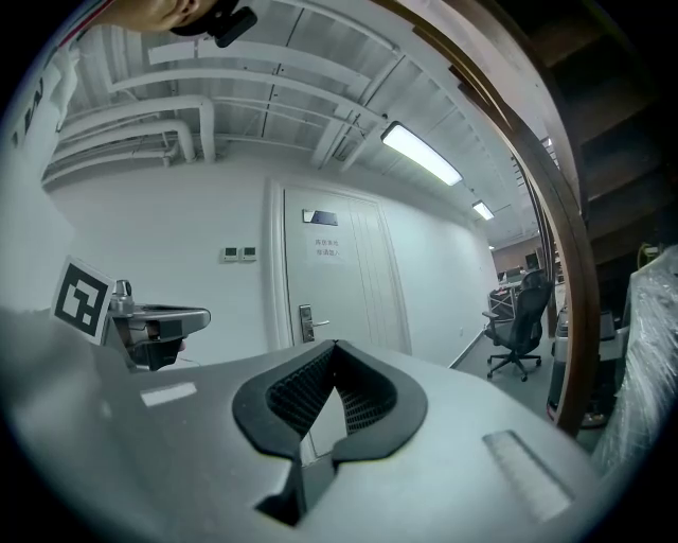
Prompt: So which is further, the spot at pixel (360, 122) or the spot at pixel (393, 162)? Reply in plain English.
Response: Of the two, the spot at pixel (360, 122) and the spot at pixel (393, 162), the farther is the spot at pixel (393, 162).

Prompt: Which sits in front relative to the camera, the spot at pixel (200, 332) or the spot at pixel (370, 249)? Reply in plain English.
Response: Weighing the spot at pixel (200, 332) against the spot at pixel (370, 249) for camera distance, the nearer is the spot at pixel (200, 332).

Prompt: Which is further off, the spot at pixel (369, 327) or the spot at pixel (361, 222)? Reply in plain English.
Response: Between the spot at pixel (361, 222) and the spot at pixel (369, 327), the one that lies farther from the camera is the spot at pixel (361, 222).

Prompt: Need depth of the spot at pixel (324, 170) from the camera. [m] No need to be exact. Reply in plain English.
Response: The spot at pixel (324, 170) has a depth from the camera of 1.3 m.

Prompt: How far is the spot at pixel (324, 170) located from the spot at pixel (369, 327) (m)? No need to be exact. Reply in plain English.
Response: The distance separating the spot at pixel (324, 170) and the spot at pixel (369, 327) is roughly 1.4 m.

